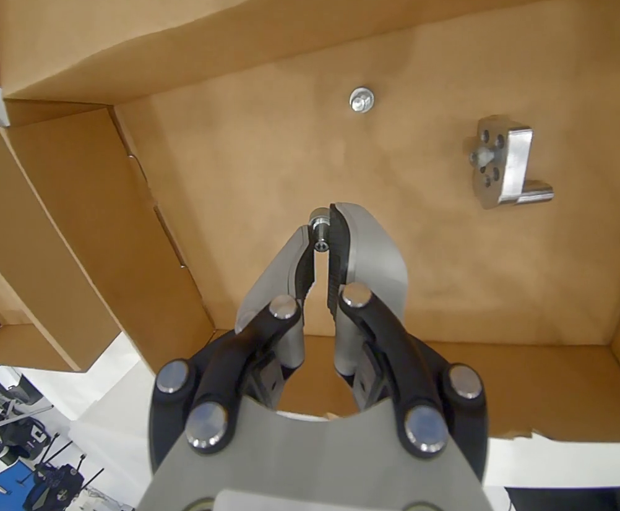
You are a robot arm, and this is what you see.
Seen from the camera, the spot at pixel (x=599, y=475) lies at a depth of 0.273 metres.
Relative to the camera, the spot at pixel (x=315, y=319) sits at a depth of 0.238 metres.
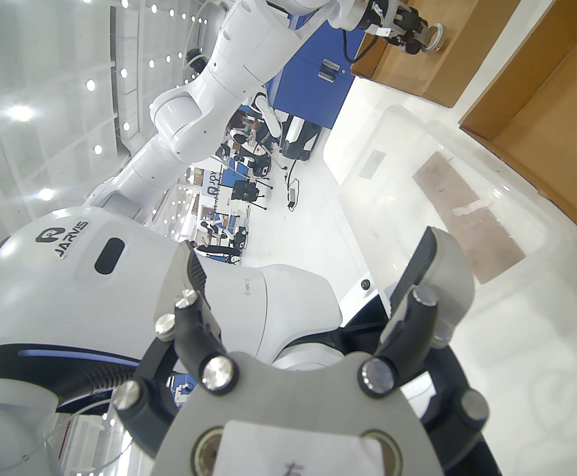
Seen from the camera, the spot at pixel (x=383, y=412) lies at a depth of 0.050 metres.
Relative to the camera, the spot at pixel (x=310, y=115) sits at a depth of 1.282 metres.
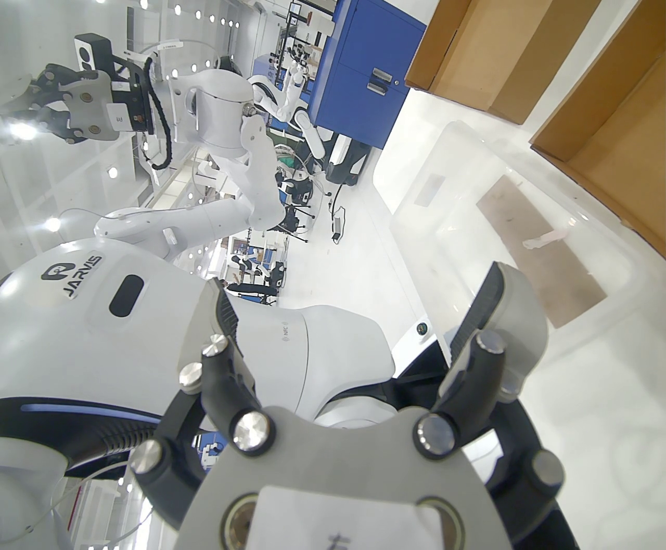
Seen from the camera, the spot at pixel (x=174, y=345) lies at a depth of 0.305 metres.
Relative to the camera, the spot at pixel (x=346, y=252) sits at a depth of 2.243 metres.
